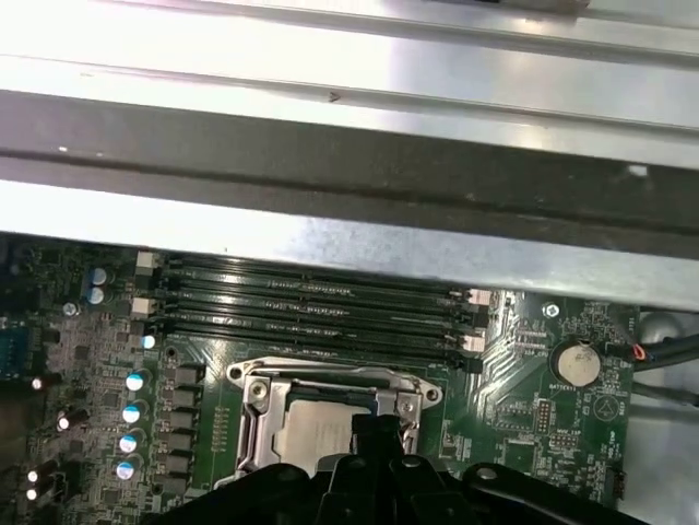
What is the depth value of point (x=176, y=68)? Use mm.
230 mm
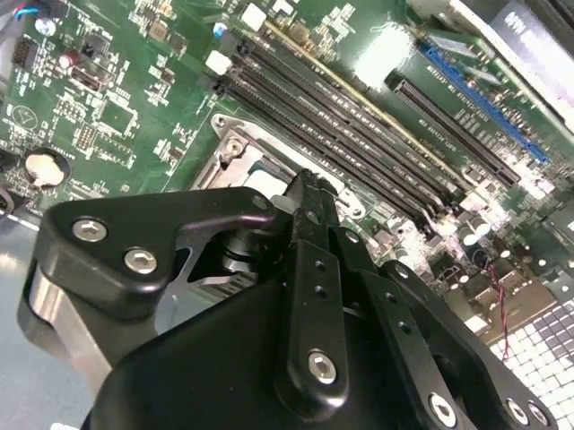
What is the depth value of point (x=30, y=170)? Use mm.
194 mm
